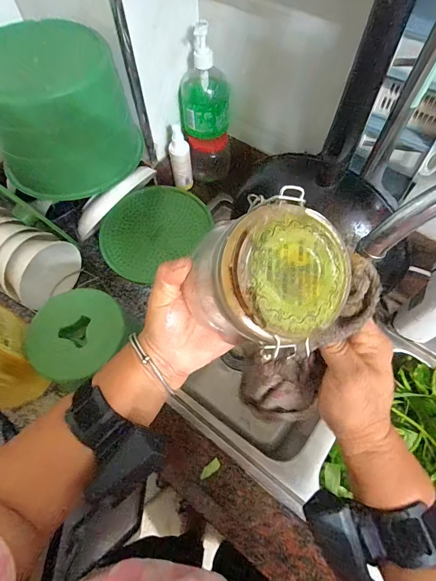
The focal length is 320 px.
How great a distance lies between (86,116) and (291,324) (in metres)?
0.378

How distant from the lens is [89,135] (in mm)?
420

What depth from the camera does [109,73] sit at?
40.1 centimetres

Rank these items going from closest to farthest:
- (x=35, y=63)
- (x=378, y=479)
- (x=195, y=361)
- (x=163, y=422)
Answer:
(x=378, y=479)
(x=195, y=361)
(x=35, y=63)
(x=163, y=422)

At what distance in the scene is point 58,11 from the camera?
494mm

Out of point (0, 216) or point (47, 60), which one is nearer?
point (47, 60)

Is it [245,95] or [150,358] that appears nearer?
[150,358]

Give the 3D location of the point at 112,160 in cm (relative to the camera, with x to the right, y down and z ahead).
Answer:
(-15.1, -18.6, 46.1)

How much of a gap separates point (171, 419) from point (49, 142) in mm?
412

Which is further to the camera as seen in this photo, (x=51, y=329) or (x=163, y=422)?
(x=163, y=422)

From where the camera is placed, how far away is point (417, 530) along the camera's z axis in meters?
0.226

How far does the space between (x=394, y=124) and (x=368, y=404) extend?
0.936 ft

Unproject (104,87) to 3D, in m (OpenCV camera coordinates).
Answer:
(-0.143, -0.254, 0.403)

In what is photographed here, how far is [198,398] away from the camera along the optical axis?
685mm

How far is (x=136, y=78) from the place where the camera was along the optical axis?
1.594ft

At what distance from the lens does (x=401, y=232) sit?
0.836ft

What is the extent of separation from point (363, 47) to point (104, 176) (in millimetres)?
347

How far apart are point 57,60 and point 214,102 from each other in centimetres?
25.9

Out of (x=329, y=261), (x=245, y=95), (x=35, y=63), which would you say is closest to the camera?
(x=329, y=261)

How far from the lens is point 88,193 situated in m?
0.464

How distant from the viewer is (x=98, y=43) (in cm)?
37.6

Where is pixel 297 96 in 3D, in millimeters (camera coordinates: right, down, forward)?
(129, -317, 525)

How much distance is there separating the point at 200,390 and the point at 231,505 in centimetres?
27.9
